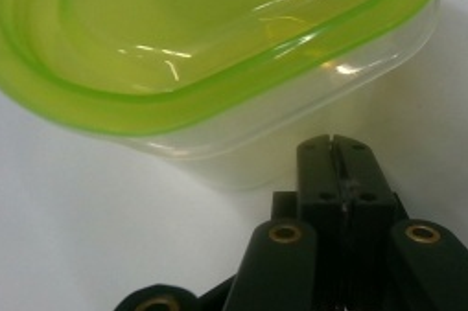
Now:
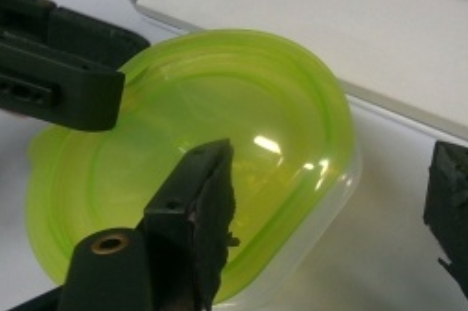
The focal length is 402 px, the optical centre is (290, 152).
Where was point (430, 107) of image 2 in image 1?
out of view
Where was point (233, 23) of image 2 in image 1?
out of view
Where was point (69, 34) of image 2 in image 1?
out of view
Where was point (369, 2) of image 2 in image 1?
out of view
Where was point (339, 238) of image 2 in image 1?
[349, 87]
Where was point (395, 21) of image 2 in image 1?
out of view
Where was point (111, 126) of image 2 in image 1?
out of view
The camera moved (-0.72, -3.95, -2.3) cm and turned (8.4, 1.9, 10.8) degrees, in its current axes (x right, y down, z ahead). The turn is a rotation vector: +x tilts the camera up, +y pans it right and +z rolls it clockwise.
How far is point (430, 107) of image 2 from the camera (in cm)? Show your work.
Match in image 1: out of view, so can't triangulate
Depth ≈ 17.2 cm
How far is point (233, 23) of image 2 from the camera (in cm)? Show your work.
Match in image 1: out of view, so can't triangulate
Depth ≈ 24.2 cm
